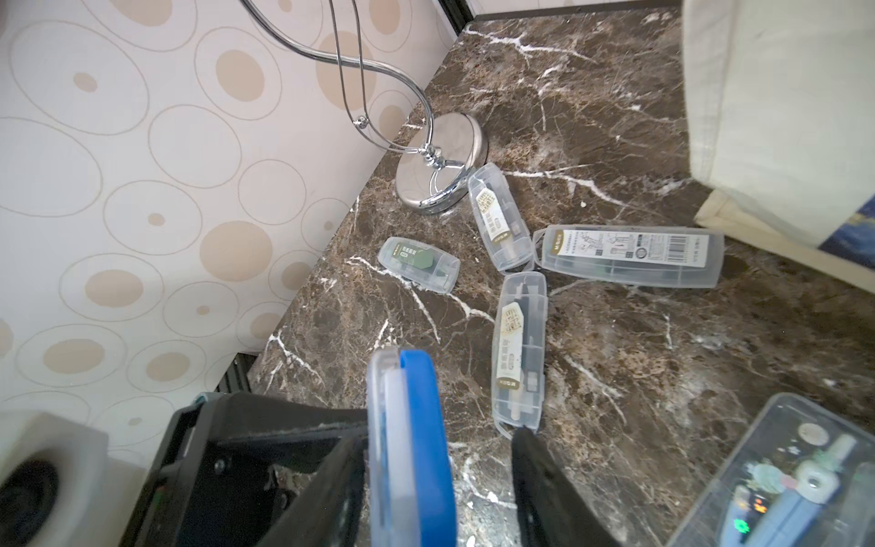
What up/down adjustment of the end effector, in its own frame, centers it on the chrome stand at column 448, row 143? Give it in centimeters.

It's 4.7 centimeters up in the gripper's frame.

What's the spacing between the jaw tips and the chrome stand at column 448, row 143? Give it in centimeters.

Around 38.7 centimeters, I'd say.

